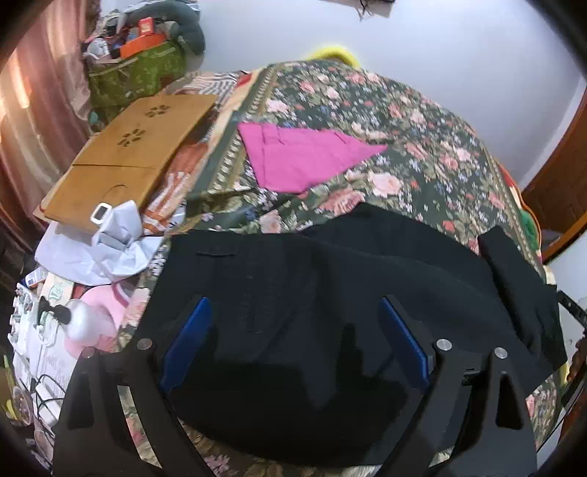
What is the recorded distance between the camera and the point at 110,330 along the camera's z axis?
0.255 meters

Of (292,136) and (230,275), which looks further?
(292,136)

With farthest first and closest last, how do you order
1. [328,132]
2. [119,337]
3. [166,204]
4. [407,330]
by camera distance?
1. [328,132]
2. [166,204]
3. [119,337]
4. [407,330]

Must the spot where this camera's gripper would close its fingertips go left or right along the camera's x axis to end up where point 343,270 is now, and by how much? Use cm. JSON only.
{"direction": "right", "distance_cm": 4.2}

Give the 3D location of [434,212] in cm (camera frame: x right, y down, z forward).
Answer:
(22.6, -3.9, 31.1)

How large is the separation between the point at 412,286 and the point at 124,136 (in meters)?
0.668

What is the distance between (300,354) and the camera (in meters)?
0.153

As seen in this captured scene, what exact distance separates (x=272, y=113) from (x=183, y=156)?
22.2cm

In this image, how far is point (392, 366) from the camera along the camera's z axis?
0.449 feet

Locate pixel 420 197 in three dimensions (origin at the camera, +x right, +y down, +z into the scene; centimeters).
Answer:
(19.8, -6.1, 30.9)

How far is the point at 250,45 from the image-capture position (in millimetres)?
1016

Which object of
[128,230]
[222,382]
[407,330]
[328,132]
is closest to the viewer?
[407,330]

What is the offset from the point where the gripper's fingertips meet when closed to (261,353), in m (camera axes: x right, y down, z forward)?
(-0.024, 0.055, 0.025)

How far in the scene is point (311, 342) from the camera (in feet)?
0.521

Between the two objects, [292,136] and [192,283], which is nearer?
[192,283]

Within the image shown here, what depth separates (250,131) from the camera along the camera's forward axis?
0.393 meters

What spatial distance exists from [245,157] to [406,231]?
0.953ft

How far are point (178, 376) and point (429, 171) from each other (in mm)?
435

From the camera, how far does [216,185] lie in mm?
331

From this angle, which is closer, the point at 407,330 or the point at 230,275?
the point at 407,330

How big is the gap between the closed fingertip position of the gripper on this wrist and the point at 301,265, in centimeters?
7.8

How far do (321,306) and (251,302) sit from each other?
0.062 m

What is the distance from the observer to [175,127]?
0.452 meters

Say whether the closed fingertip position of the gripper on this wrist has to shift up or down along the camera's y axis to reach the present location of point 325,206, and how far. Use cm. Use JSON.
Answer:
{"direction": "up", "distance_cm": 7.5}

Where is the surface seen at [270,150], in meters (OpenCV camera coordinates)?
(-0.041, -0.155, 0.382)

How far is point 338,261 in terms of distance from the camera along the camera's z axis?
194mm
